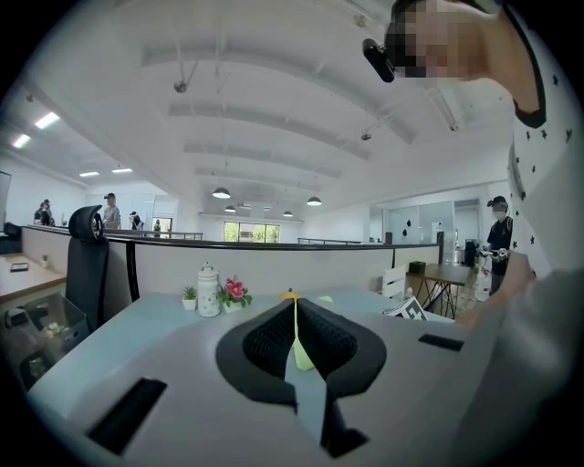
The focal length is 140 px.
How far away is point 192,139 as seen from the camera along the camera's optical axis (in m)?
2.837

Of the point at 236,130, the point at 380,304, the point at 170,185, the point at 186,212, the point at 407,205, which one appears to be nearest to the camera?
the point at 380,304

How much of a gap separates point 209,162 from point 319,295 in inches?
203.16

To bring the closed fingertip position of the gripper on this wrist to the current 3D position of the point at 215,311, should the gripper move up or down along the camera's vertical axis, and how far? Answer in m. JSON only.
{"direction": "down", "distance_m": 0.232}

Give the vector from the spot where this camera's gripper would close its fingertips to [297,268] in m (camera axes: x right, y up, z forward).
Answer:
(0.012, -0.147, 0.609)

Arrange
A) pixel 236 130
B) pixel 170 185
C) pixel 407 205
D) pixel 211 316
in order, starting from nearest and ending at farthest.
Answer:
pixel 211 316 < pixel 236 130 < pixel 170 185 < pixel 407 205

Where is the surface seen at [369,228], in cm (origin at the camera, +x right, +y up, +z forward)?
(244.4, 8.8, 412.2)

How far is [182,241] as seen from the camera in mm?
565

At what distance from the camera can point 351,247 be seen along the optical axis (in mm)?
898

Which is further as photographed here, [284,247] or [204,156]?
[204,156]

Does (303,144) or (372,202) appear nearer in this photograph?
(303,144)

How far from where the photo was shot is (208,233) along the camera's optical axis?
225.15 inches

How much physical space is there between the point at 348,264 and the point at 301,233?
19.633ft

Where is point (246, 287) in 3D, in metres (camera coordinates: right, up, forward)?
(-0.225, -0.275, 0.621)

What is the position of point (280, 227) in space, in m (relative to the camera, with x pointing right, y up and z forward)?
(-0.613, 0.176, 6.581)

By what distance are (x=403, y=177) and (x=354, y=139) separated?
1642 millimetres

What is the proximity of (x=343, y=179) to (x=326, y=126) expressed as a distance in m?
2.584

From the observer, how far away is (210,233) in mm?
5747

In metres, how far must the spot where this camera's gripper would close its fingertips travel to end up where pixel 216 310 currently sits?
0.475

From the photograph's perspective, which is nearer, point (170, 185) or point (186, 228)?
point (170, 185)

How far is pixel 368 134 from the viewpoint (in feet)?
6.362

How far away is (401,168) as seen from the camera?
291.6cm

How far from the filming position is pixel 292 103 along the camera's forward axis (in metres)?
2.194

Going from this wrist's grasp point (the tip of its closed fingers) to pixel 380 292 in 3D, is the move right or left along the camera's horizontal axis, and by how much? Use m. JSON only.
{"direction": "right", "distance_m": 0.690}

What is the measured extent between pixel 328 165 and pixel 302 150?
1.268 metres

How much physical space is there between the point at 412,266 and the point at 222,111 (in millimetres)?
4206

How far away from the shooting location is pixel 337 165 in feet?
14.805
